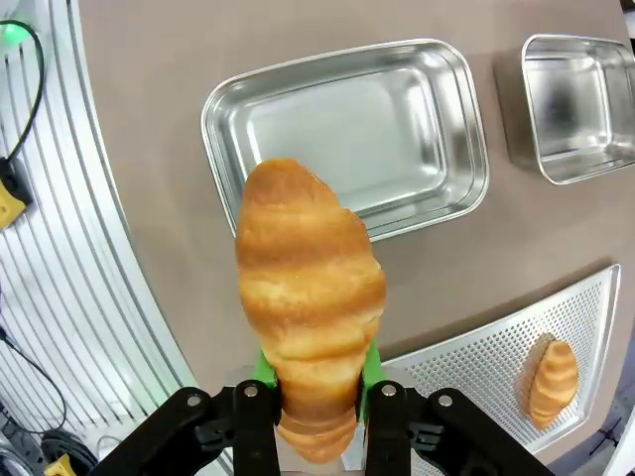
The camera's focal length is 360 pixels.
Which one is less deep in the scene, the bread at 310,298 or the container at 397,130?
the bread

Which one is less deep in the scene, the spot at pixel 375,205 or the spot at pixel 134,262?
the spot at pixel 375,205

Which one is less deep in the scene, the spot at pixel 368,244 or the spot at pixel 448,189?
the spot at pixel 368,244

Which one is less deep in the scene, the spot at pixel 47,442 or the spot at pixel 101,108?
the spot at pixel 101,108

